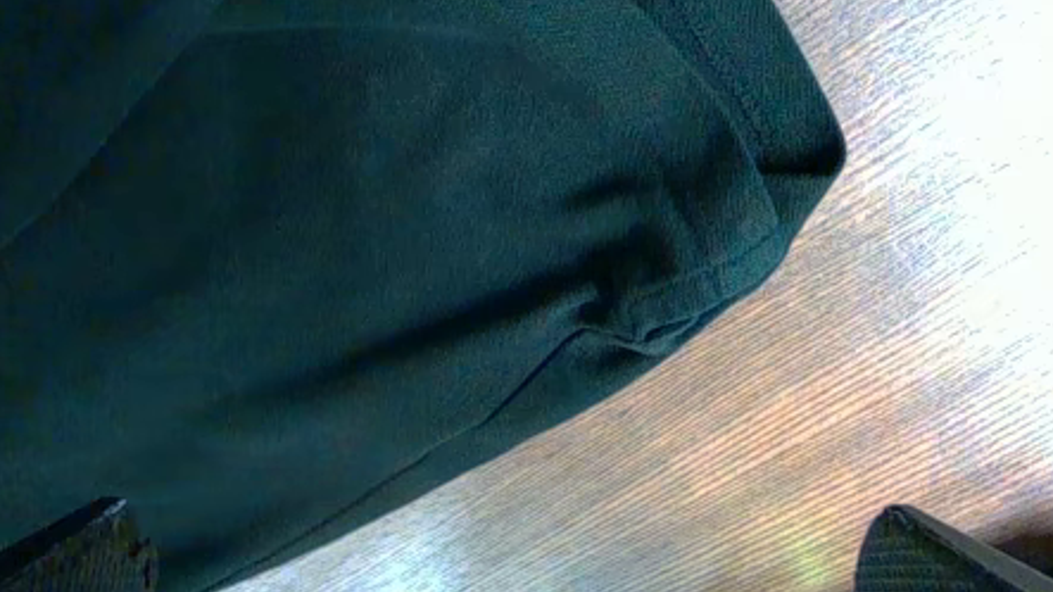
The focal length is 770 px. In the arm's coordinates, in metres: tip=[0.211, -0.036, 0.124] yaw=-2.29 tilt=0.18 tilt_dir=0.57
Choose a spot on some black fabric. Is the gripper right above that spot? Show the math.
Black fabric: pixel (288, 141)
Spot straight below the gripper: (587, 213)
Gap right in the picture ≈ -0.087 m
Gap up in the picture ≈ 0.017 m
Picture right, in the arm's axes = (cos(yaw), sin(yaw)) = (cos(-2.29), sin(-2.29)) = (-0.659, -0.752)
Picture up, in the arm's axes = (-sin(yaw), cos(yaw)) = (0.752, -0.659)
Move = gap right × picture right + gap up × picture up = -0.087 × (-0.659, -0.752) + 0.017 × (0.752, -0.659) = (0.070, 0.054) m
New position = tip + move = (0.211, -0.036) + (0.070, 0.054) = (0.281, 0.018) m
Distance to move = √(0.070² + 0.054²) = 0.088 m
Lined up (within 0.02 m)? 0.088 ≥ 0.02, so no
